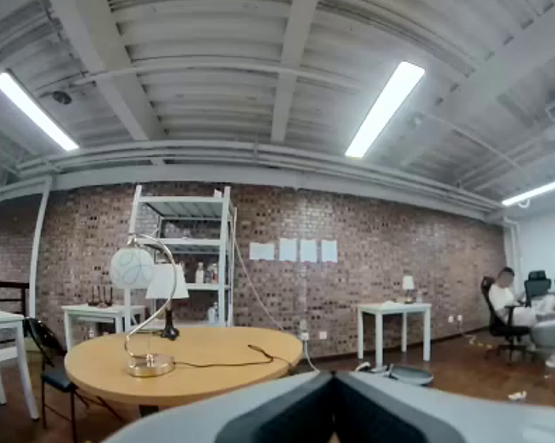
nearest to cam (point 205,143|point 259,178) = point 205,143
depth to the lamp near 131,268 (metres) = 0.49
